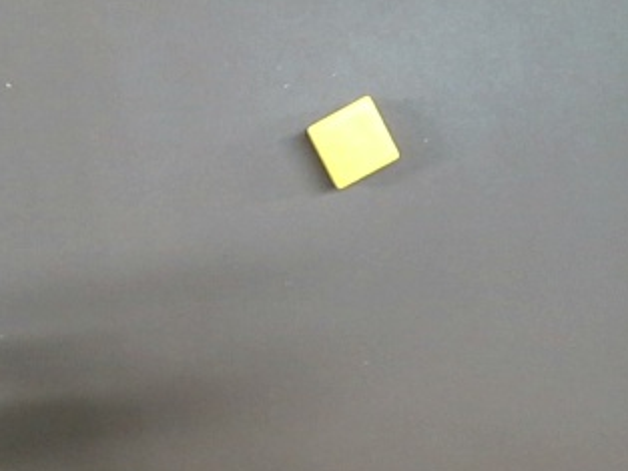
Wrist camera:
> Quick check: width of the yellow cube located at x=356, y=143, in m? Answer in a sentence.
Side to side, the width of the yellow cube located at x=356, y=143 is about 0.050 meters.
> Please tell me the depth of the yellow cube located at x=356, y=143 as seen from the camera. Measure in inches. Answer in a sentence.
Measured from the camera, the yellow cube located at x=356, y=143 is 22.0 inches away.
